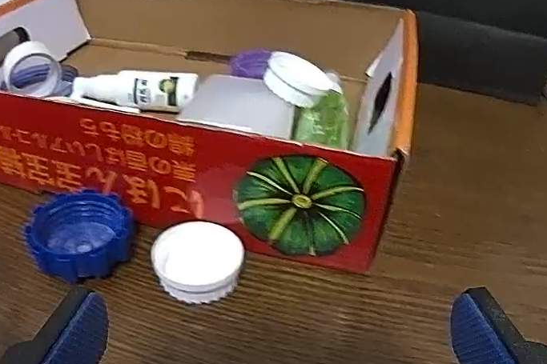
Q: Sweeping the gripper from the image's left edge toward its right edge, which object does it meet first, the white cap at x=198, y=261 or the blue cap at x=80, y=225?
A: the blue cap
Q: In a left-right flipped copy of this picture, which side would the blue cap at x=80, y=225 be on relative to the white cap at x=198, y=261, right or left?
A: right
